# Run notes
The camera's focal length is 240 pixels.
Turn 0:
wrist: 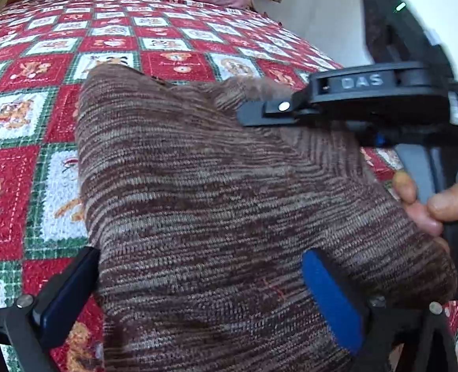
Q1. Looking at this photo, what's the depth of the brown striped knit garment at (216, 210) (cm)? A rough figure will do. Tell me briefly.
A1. About 11 centimeters.

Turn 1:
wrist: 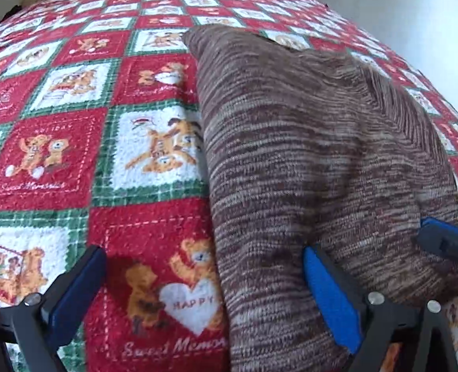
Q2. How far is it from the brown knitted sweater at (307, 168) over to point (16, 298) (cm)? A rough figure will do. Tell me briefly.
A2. Approximately 17 centimeters.

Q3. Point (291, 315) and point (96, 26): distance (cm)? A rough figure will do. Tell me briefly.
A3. It comes to 44 centimeters.

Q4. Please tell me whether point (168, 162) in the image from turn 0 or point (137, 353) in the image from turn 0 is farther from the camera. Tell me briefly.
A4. The farther one is point (168, 162) in the image from turn 0.

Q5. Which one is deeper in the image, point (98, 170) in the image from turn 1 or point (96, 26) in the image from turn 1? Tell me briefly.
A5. Point (96, 26) in the image from turn 1, by depth.

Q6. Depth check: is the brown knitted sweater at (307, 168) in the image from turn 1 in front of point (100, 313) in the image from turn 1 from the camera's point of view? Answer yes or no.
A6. No

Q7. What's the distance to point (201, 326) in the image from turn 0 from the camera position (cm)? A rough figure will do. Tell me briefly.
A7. Looks like 8 centimeters.

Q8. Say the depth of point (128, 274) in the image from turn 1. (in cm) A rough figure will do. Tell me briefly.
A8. I'd say 10 centimeters.

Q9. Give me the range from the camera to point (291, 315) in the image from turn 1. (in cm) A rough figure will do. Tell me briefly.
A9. Point (291, 315) in the image from turn 1 sits about 9 centimeters away.

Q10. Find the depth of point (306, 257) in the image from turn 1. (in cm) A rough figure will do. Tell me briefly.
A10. Estimated at 10 centimeters.

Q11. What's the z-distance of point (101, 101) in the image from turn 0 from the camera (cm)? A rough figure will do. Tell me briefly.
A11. Maybe 13 centimeters.

